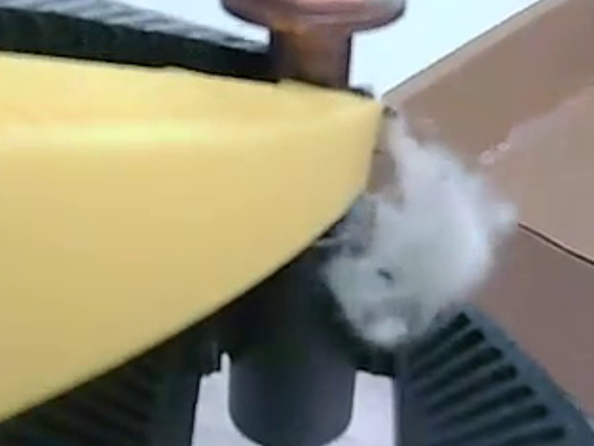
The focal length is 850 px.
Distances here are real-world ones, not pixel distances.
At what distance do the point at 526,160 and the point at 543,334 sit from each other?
9.0cm

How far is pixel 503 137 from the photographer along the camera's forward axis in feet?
0.842

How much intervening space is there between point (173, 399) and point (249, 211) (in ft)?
0.112

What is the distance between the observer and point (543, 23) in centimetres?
25.1

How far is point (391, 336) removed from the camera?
11.3 cm

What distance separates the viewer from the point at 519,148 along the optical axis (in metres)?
0.262

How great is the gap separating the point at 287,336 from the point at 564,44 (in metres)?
0.187

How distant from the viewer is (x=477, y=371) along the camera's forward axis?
0.105 metres

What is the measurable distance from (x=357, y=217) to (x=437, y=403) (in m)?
0.024

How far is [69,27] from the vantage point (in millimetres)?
98

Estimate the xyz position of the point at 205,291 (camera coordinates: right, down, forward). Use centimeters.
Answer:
(-0.8, 0.6, 7.8)

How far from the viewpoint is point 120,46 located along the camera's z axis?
101mm

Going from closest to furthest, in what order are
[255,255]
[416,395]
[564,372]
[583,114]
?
[255,255], [416,395], [564,372], [583,114]

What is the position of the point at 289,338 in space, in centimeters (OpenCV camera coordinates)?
(-0.1, 1.5, 11.7)

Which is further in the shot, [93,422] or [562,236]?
[562,236]

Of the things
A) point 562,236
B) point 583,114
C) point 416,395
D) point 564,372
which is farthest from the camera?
point 583,114

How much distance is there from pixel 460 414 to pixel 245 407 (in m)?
0.038

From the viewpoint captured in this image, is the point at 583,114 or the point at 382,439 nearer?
the point at 382,439

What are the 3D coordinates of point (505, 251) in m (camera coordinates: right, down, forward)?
(0.043, 0.006, 0.176)

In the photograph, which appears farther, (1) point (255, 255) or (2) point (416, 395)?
(2) point (416, 395)

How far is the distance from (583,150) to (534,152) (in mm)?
15

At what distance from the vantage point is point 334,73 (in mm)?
107

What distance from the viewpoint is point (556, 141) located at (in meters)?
0.265
